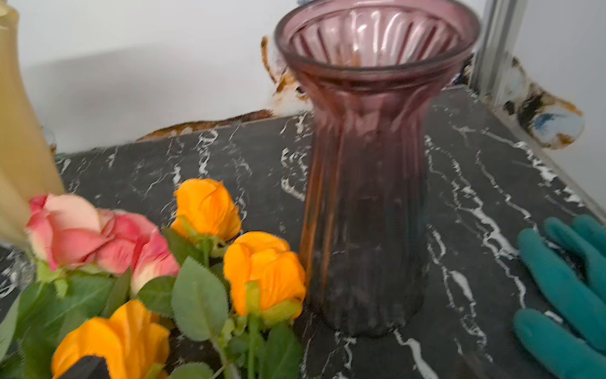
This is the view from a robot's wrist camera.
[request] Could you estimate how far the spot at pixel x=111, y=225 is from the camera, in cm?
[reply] ~32.0 cm.
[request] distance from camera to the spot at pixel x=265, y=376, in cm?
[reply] ~26.0 cm.
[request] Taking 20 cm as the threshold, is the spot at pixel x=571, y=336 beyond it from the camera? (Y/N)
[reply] Y.
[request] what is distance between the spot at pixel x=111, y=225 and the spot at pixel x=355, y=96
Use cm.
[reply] ~26.1 cm.
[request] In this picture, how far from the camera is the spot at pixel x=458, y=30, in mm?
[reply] ~181 mm.
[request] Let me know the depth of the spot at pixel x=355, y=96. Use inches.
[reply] ~6.3 in.
